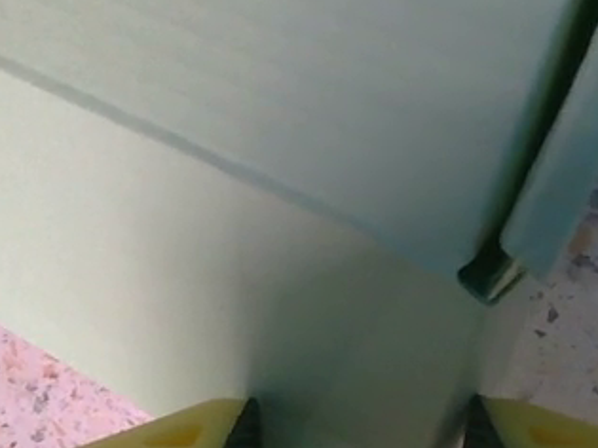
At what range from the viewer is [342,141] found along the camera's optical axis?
80mm

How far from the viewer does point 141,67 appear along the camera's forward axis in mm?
88

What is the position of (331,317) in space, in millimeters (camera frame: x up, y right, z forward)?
(-11, 4, 86)

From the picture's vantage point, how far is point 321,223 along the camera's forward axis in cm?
8.2

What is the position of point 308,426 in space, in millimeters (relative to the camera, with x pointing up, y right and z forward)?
(-25, 1, 94)

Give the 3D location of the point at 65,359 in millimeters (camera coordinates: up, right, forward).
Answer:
(-19, -33, 110)

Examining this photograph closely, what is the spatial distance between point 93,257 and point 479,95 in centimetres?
5.5

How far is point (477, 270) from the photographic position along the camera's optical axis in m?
0.078

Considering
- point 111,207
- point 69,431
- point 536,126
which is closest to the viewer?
point 536,126

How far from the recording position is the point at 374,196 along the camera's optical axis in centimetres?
7.9

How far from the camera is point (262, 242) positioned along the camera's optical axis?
8.7 cm

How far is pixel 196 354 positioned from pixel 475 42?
5.2 cm

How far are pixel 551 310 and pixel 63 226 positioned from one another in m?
0.071

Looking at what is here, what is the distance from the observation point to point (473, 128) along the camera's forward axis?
2.93 inches

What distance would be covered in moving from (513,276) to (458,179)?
0.013 metres

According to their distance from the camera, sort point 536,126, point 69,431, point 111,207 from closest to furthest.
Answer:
point 536,126 → point 111,207 → point 69,431

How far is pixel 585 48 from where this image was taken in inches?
2.84

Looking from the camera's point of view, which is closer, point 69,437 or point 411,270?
point 411,270

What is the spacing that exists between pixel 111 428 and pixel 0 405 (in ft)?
0.087

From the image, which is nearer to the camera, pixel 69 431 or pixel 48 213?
pixel 48 213

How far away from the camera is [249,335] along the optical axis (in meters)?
0.092

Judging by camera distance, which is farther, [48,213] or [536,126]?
[48,213]
